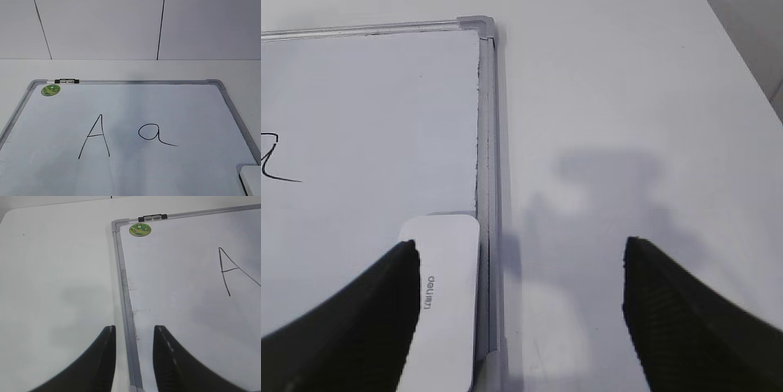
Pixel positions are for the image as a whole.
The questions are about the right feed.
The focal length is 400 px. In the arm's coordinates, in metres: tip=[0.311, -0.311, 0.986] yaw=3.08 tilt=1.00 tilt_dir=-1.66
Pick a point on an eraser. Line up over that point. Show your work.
Eraser: at (443, 287)
Where the gripper would land: (503, 360)
Offset right in the image ≈ -0.041 m
Offset up in the image ≈ 0.043 m
Image right, in the arm's axes = (cos(yaw), sin(yaw)) = (cos(3.08), sin(3.08)) = (-0.998, 0.062)
Image up, in the arm's axes = (-sin(yaw), cos(yaw)) = (-0.062, -0.998)
Move = offset right × image right + offset up × image up = -0.041 × (-0.998, 0.062) + 0.043 × (-0.062, -0.998) = (0.038, -0.045) m
New position = tip + move = (0.311, -0.311) + (0.038, -0.045) = (0.349, -0.356) m
Length of the move = √(0.038² + (-0.045)²) = 0.059 m
Lined up to begin with (within 0.02 m)? 0.059 ≥ 0.02, so no
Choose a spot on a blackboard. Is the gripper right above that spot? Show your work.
Blackboard: at (488, 122)
Where the gripper would land: (503, 360)
Offset right in the image ≈ -0.018 m
Offset up in the image ≈ 0.226 m
Image right, in the arm's axes = (cos(yaw), sin(yaw)) = (cos(3.08), sin(3.08)) = (-0.998, 0.062)
Image up, in the arm's axes = (-sin(yaw), cos(yaw)) = (-0.062, -0.998)
Move = offset right × image right + offset up × image up = -0.018 × (-0.998, 0.062) + 0.226 × (-0.062, -0.998) = (0.004, -0.227) m
New position = tip + move = (0.311, -0.311) + (0.004, -0.227) = (0.315, -0.538) m
Length of the move = √(0.004² + (-0.227)²) = 0.227 m
Lined up (within 0.02 m)? 0.227 ≥ 0.02, so no
